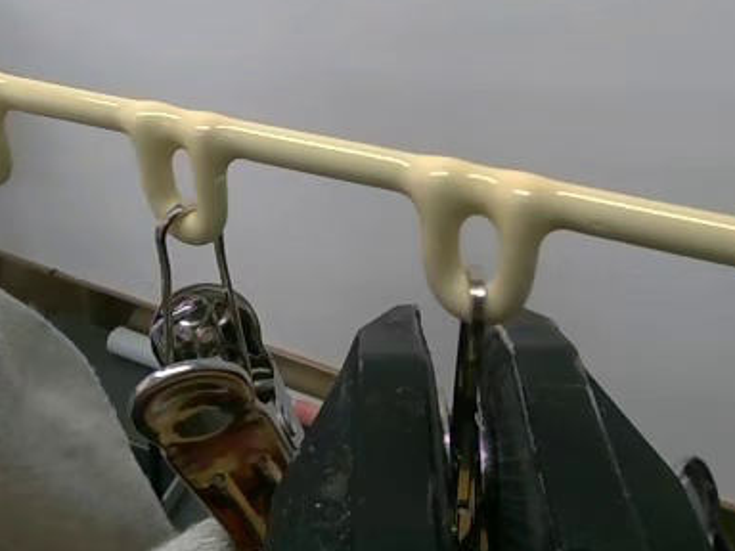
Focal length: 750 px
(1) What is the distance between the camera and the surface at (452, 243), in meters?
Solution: 0.092 meters
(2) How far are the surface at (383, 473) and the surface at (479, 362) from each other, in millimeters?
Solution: 27 millimeters
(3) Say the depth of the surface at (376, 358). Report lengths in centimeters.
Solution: 8.0 centimeters
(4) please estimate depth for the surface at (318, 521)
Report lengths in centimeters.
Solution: 6.6 centimeters
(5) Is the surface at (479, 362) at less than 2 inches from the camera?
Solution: no
